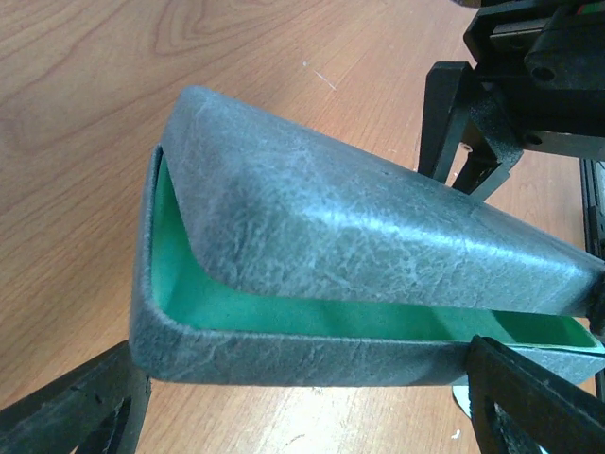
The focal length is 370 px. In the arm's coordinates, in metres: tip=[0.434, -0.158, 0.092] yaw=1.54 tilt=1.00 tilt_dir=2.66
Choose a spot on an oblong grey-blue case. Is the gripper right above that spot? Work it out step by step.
Oblong grey-blue case: at (301, 260)
Going straight down, the gripper lands at: (304, 363)
Error right in the image ~ -0.025 m
Error up in the image ~ 0.012 m
Image right, in the arm's axes = (cos(yaw), sin(yaw)) = (cos(1.54), sin(1.54)) = (0.031, 1.000)
Image up, in the arm's axes = (-sin(yaw), cos(yaw)) = (-1.000, 0.031)
Move = error right * image right + error up * image up = -0.025 * (0.031, 1.000) + 0.012 * (-1.000, 0.031) = (-0.013, -0.025) m
New position = tip + move = (0.434, -0.158) + (-0.013, -0.025) = (0.421, -0.183) m
Distance to move = sqrt((-0.013)**2 + (-0.025)**2) = 0.028 m
Lined up (within 0.02 m)? 0.028 >= 0.02, so no
